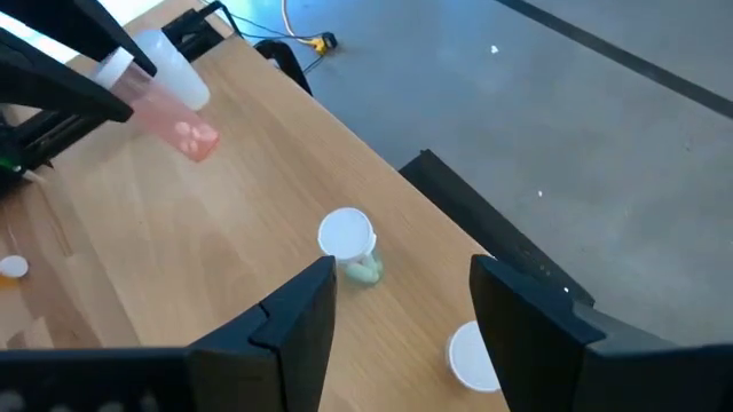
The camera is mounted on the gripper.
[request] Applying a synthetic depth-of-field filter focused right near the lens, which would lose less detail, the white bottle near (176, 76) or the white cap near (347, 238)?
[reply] the white cap
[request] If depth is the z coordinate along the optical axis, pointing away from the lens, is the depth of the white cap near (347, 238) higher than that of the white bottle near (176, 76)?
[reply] no
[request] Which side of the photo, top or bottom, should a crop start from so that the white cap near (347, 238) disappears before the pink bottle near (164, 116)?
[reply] bottom
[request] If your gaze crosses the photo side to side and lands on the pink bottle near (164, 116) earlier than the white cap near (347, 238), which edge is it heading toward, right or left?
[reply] right
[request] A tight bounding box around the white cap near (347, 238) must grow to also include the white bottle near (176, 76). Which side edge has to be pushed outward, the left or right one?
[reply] left
